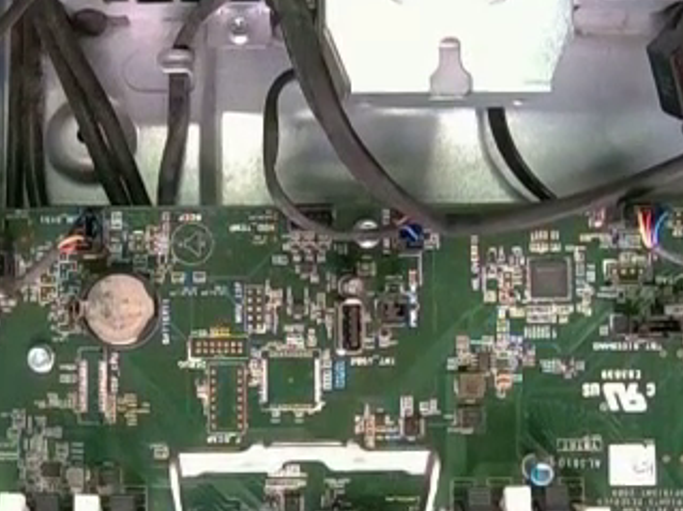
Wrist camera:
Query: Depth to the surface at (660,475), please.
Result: 247 millimetres
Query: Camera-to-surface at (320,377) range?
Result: 242 millimetres
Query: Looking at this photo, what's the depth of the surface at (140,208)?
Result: 241 millimetres
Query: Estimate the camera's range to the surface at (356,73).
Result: 166 millimetres
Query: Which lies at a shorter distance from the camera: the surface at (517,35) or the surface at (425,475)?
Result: the surface at (517,35)
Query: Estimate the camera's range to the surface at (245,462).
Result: 238 millimetres
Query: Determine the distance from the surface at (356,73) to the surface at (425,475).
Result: 125 millimetres
